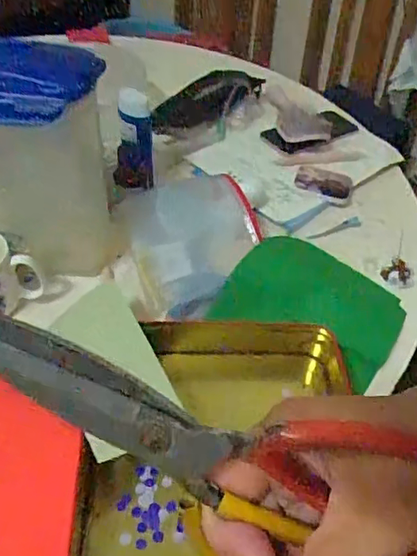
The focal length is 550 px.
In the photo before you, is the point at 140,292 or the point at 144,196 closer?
the point at 140,292

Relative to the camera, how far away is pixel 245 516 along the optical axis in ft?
0.678

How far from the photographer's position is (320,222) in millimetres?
749

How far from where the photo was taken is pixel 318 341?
571 millimetres

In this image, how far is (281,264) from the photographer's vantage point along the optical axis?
0.650 m

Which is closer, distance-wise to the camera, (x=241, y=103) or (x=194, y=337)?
(x=194, y=337)

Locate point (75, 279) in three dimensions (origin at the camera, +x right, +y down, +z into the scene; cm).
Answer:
(-16.3, 0.3, 66.7)

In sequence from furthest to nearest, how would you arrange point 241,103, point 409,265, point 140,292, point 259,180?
1. point 241,103
2. point 259,180
3. point 409,265
4. point 140,292

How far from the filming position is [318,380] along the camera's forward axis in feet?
1.967

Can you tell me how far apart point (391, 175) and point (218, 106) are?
12.19 inches

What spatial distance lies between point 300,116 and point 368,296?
363 mm

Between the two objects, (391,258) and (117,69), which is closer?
(391,258)

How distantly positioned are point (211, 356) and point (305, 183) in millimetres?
334

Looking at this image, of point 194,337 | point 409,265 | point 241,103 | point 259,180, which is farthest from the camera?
point 241,103

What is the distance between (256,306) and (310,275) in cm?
7.9

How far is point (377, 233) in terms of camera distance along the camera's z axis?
2.408 feet

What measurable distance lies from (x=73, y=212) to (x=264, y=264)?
0.260 meters

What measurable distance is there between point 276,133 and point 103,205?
0.333 metres

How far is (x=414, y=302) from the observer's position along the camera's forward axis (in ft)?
2.193

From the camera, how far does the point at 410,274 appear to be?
0.690 meters

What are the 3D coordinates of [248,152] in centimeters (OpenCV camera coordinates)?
(6.1, -19.1, 84.6)

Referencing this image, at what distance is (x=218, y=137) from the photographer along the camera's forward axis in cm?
92.7

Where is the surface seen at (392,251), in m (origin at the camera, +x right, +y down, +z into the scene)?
(0.240, -0.034, 0.717)
